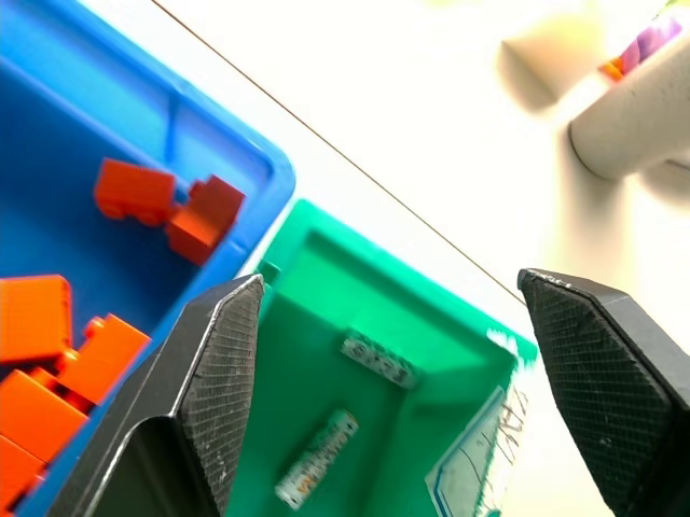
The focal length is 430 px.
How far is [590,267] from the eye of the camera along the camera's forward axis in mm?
346

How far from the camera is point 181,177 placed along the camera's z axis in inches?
8.17

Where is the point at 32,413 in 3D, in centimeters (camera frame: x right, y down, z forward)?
(-10.5, 5.3, 14.4)

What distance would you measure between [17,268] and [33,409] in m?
0.06

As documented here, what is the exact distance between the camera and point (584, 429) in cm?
7.4

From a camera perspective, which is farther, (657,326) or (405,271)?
(405,271)

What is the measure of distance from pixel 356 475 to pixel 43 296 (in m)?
0.16

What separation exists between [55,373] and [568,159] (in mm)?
402

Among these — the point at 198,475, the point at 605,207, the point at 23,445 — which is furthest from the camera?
the point at 605,207

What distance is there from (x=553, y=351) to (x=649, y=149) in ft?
1.13

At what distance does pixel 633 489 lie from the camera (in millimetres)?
62

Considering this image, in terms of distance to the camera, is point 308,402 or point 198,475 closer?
point 198,475

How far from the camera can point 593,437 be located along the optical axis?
7.2 centimetres

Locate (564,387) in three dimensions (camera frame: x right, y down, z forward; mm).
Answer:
(43, 25, 81)

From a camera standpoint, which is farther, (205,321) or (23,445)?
(23,445)

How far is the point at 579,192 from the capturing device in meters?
0.37

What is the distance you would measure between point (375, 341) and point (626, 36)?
330mm

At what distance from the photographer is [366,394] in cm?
22.5

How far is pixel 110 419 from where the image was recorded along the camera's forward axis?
5.6cm

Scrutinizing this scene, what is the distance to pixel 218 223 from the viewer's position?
180mm

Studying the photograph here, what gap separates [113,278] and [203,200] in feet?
0.18

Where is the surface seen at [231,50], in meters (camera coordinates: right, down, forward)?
(-0.068, -0.130, 0.265)

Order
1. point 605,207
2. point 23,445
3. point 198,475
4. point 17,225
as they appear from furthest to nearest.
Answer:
point 605,207
point 17,225
point 23,445
point 198,475
